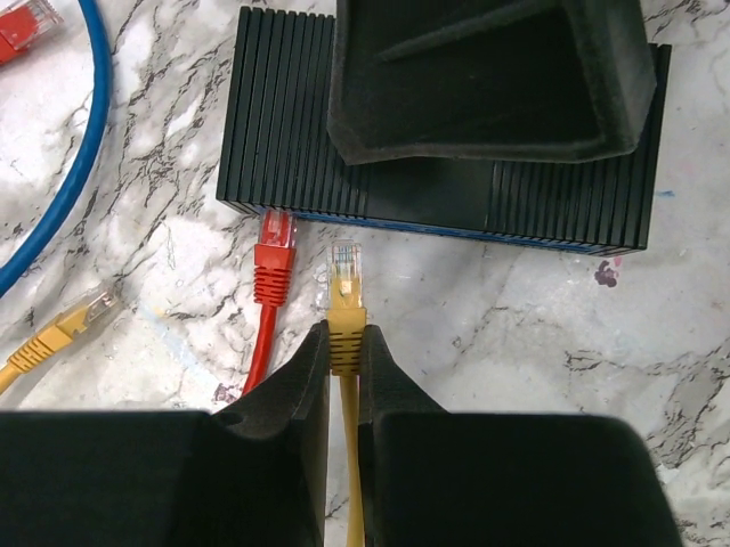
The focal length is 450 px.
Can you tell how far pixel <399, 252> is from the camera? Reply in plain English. From where the picture was taken, pixel <399, 252> is about 171 millimeters away.
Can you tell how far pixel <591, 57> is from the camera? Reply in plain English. From where the picture was taken, pixel <591, 57> is about 60 millimeters away.
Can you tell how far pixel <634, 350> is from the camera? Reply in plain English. From where the picture was taken, pixel <634, 350> is about 165 millimeters away.
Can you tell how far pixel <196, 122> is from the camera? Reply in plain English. From where the picture was taken, pixel <196, 122> is about 176 millimeters away.
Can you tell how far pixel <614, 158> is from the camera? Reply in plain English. From where the picture was taken, pixel <614, 158> is about 139 millimeters away.
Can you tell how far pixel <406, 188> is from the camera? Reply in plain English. From where the picture was taken, pixel <406, 188> is about 144 millimeters away.
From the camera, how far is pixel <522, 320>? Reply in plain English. Pixel <522, 320> appears at a camera distance of 168 millimeters.
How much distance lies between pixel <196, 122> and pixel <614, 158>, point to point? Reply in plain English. The actual distance between pixel <196, 122> and pixel <614, 158> is close to 152 millimeters.
